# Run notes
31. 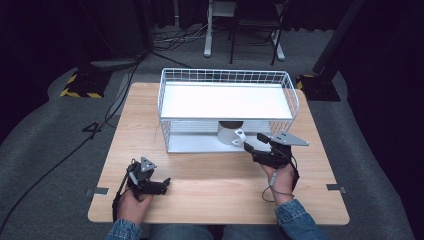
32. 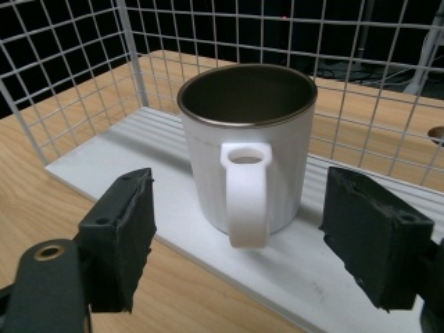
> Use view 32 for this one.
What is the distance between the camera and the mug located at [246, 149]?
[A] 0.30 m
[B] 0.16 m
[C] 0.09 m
B
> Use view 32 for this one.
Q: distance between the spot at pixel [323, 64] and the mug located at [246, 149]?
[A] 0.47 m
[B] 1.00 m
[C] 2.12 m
C
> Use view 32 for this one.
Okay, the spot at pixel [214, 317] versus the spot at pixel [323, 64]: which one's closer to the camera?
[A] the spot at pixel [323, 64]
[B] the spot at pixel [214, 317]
B
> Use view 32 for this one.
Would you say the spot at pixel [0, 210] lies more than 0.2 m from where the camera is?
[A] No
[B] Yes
B
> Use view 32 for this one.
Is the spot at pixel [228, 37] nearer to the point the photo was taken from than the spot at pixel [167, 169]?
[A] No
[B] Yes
A
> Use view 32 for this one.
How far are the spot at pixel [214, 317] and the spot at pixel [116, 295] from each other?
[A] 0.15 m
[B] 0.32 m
A
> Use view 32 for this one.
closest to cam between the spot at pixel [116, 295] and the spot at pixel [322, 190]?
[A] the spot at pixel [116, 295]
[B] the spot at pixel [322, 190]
A
